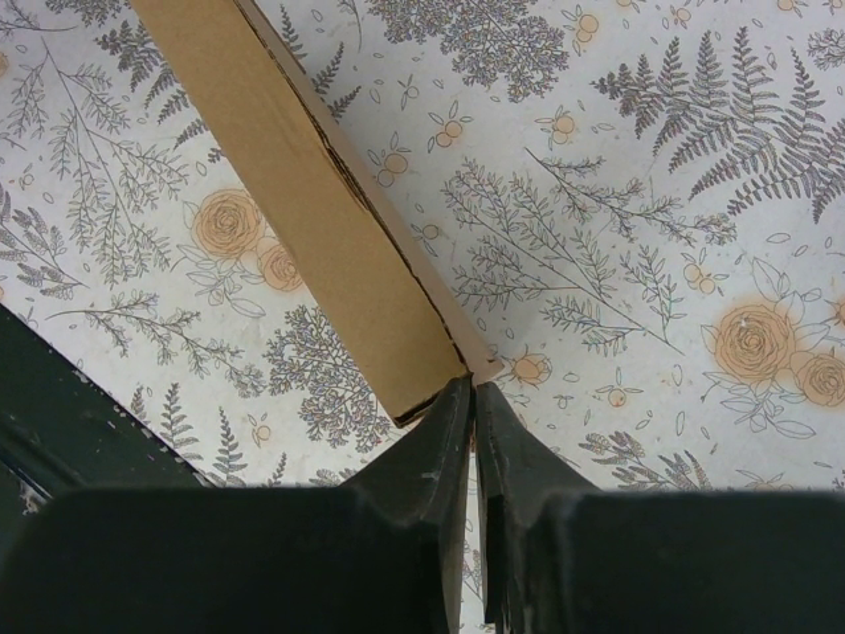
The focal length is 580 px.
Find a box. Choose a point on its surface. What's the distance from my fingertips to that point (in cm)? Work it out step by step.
Where the fingertips would meet: at (472, 394), depth ≈ 14.9 cm
Box: at (306, 199), depth ≈ 17.7 cm
Ahead = object depth - fingertip depth = 17.7 - 14.9 = 2.8 cm
Right of the fingertips ≈ -5.1 cm
Down from the fingertips ≈ -5.7 cm
Distance = √(ahead² + right² + down²) = √(2.8² + (-5.1)² + (-5.7)²) = 8.1 cm
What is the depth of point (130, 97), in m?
0.325
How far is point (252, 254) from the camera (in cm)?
31.4
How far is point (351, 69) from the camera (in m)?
0.321
